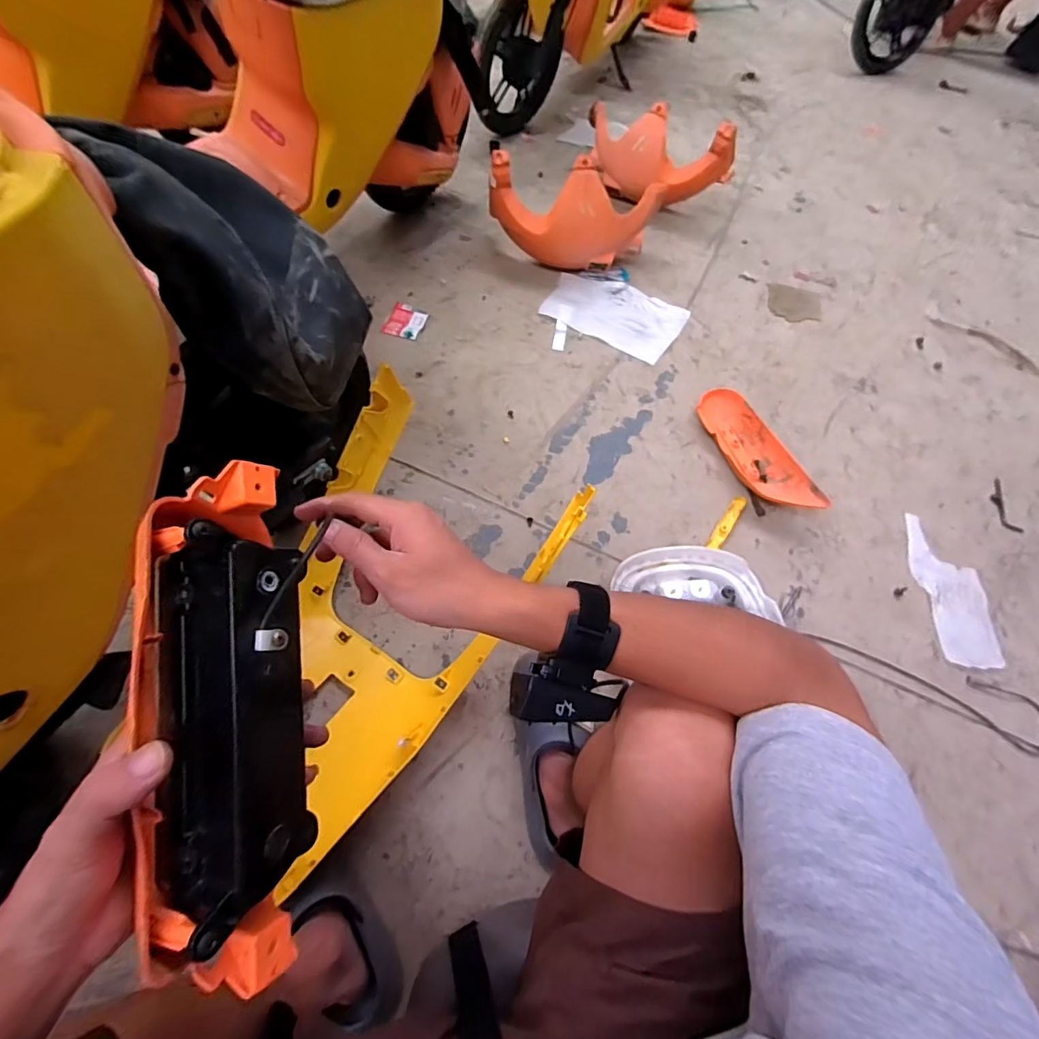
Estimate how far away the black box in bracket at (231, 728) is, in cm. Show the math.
Opposite edges: (228, 463), (248, 1001)
Physical size ~ 29.3 cm
Size in pixels = sqrt((248 - 228)**2 + (1001 - 463)**2) = 538 px
Focal length ~ 500 px
Depth = focal length * physical size / size in pixels = 500 * 29.3 / 538 = 27.2 cm
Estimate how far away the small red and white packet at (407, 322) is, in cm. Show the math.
Opposite edges: (389, 315), (423, 330)
Physical size ~ 8.5 cm
Size in pixels = sqrt((423 - 389)**2 + (330 - 315)**2) = 37 px
Depth = focal length * physical size / size in pixels = 500 * 8.5 / 37 = 114.9 cm
